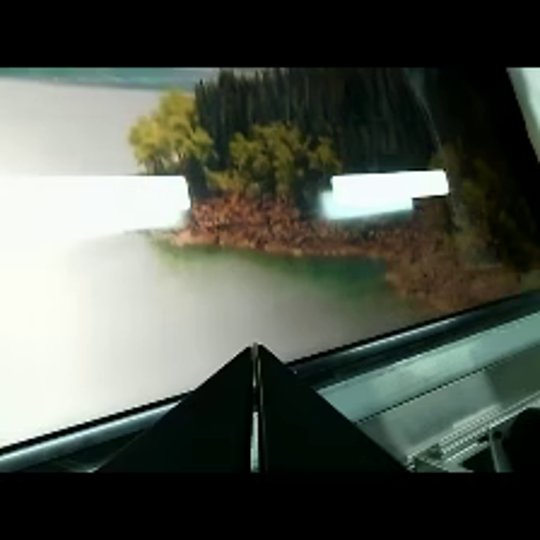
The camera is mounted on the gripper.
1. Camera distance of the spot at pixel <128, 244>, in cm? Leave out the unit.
44.0
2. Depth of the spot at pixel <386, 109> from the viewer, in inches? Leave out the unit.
25.3
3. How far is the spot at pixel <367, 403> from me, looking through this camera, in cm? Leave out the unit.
55.0
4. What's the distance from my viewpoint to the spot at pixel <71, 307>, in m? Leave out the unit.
0.409
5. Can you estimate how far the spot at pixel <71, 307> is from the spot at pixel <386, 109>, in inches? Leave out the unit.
16.4
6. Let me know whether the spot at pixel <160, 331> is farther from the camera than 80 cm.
No
